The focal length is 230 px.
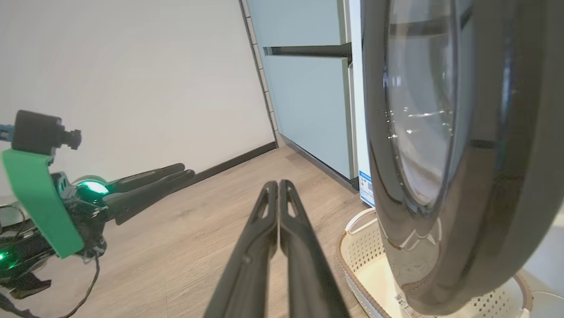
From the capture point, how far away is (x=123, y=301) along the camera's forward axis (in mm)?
641

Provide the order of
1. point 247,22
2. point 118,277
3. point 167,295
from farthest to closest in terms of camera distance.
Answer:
point 247,22 → point 118,277 → point 167,295

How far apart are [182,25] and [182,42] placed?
6.3cm

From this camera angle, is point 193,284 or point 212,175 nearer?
point 193,284

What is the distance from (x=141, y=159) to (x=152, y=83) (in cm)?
33.6

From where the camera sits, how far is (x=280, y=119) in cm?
117.1

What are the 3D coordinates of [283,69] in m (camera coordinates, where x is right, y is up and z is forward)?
(0.003, 0.352, 0.908)

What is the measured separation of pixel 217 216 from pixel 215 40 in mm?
698

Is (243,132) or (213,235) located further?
(243,132)

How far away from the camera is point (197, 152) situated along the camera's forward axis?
3.519 feet

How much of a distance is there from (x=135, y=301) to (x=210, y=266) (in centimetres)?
22.5

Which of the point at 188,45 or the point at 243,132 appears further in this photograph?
the point at 243,132

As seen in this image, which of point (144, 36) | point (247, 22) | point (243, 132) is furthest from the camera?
point (243, 132)

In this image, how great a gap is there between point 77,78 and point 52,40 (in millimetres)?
149

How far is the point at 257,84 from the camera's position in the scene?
3.404 ft

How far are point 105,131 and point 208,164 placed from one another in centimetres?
43.8

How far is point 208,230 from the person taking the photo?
832mm

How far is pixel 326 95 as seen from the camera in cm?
70.2

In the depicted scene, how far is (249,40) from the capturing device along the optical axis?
0.958 metres

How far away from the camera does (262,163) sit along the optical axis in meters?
1.160

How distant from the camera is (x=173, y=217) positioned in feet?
3.086

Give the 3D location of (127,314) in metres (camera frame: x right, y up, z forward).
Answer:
(-0.420, -0.424, 0.602)

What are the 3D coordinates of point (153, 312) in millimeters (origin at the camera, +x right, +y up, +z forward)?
(-343, -409, 593)
